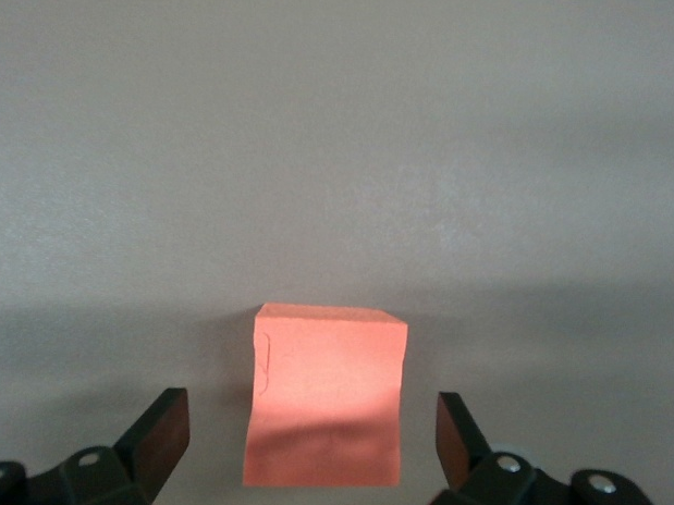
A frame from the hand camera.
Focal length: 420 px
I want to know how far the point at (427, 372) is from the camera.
Around 8.5 in.
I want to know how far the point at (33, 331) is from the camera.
Around 7.8 in.
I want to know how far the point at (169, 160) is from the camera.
Around 8.1 in.
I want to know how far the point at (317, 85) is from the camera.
Around 8.5 in.
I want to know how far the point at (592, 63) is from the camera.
Around 9.1 in.
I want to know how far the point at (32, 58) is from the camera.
Around 8.0 in.
